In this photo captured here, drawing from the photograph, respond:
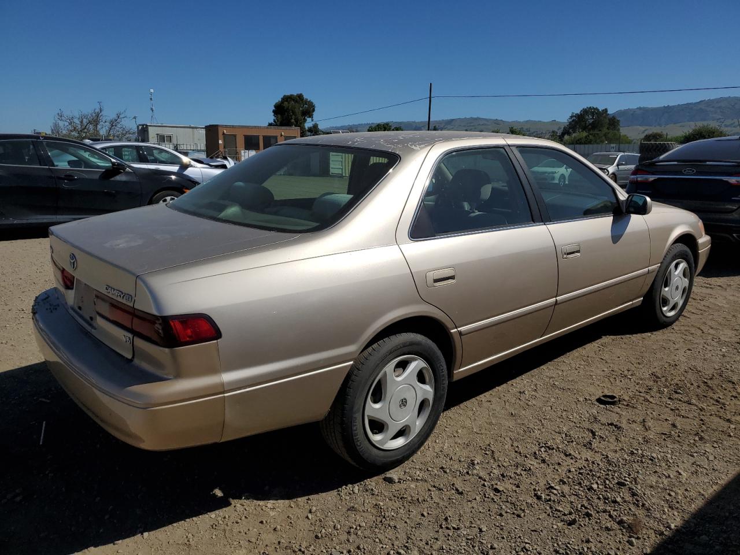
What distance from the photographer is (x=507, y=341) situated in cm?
331

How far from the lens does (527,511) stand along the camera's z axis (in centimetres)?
254

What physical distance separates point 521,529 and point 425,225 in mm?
1426

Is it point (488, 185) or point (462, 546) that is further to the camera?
point (488, 185)

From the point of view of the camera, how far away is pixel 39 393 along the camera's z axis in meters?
3.52

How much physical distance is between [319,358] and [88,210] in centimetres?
755

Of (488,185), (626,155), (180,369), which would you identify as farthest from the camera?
(626,155)

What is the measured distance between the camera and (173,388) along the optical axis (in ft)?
6.92

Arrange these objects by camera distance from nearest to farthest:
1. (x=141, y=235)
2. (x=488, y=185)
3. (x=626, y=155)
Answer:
(x=141, y=235), (x=488, y=185), (x=626, y=155)

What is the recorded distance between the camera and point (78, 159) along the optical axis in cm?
868

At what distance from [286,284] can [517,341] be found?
165 cm

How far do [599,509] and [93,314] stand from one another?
2353mm

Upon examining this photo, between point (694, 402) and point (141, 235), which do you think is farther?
point (694, 402)

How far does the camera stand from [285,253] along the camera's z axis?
2.38 m

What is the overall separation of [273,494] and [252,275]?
111 centimetres

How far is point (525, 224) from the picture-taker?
340cm

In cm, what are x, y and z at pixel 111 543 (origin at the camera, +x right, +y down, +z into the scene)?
(-105, 108, 236)

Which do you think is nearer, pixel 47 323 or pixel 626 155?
pixel 47 323

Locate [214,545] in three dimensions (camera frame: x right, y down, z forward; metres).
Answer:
(-0.63, 1.08, 2.36)

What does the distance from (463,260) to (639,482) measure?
133cm

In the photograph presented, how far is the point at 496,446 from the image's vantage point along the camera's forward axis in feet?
10.1

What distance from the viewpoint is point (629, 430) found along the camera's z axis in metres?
3.22

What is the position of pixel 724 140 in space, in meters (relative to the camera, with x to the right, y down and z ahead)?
(4.43, -1.71, 7.29)
